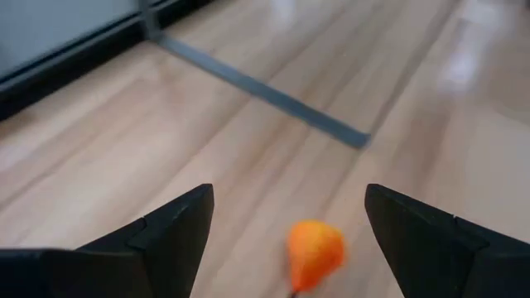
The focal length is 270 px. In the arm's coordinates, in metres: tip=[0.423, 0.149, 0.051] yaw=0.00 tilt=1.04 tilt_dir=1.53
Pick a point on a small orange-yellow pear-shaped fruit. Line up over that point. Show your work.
Small orange-yellow pear-shaped fruit: at (315, 241)
Where the gripper would land: (279, 244)
Offset right in the picture ≈ 0.015 m
Offset up in the picture ≈ -0.007 m
Picture right, in the arm's axes = (cos(yaw), sin(yaw)) = (cos(0.00), sin(0.00)) = (1.000, 0.000)
Picture up, in the arm's axes = (-sin(yaw), cos(yaw)) = (0.000, 1.000)
Move = offset right × picture right + offset up × picture up = 0.015 × (1.000, 0.000) + (-0.007) × (0.000, 1.000) = (0.015, -0.007) m
Goal = tip + move = (0.423, 0.149) + (0.015, -0.007) = (0.438, 0.142) m
Distance to move = √(0.015² + (-0.007)²) = 0.017 m
Lined up before the move (within 0.02 m)? 0.017 < 0.02, so yes
